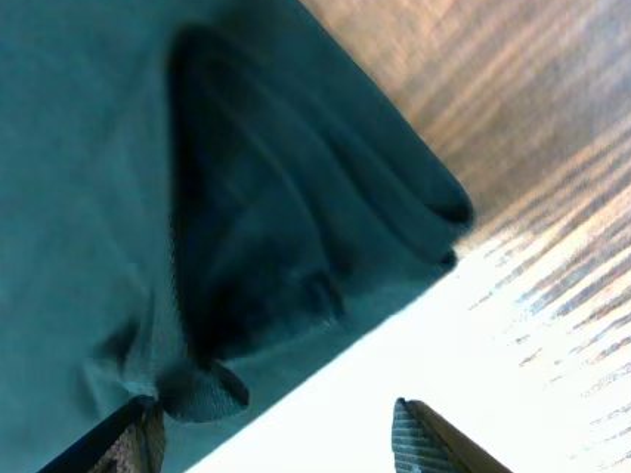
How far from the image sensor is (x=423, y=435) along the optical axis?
8.0cm

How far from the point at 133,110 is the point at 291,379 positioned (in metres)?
0.09

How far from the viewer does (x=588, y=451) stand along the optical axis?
0.12 m

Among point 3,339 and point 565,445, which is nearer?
point 565,445

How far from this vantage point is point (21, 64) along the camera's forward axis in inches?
5.51

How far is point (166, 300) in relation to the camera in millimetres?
149

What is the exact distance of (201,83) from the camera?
12.2cm

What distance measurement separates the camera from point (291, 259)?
130mm

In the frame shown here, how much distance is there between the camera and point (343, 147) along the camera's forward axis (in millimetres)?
115

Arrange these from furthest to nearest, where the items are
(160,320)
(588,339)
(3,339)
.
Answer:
(3,339), (160,320), (588,339)

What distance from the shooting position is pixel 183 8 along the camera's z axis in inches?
4.58

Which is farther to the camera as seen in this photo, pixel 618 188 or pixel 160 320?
pixel 160 320

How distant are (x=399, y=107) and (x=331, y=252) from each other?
0.04 meters

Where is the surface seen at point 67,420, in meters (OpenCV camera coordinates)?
(-0.109, 0.081, 0.200)

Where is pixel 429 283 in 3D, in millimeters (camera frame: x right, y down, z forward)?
(28, 11, 120)

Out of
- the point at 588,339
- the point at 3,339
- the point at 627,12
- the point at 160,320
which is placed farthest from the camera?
the point at 3,339

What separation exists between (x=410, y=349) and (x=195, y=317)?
0.07 m

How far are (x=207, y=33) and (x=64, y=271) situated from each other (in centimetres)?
10.3

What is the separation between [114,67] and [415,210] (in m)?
0.09

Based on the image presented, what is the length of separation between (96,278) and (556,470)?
5.91 inches

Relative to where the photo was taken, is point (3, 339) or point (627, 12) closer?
point (627, 12)

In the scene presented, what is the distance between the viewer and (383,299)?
12.5cm

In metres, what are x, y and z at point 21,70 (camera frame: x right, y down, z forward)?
(-0.091, -0.051, 0.141)
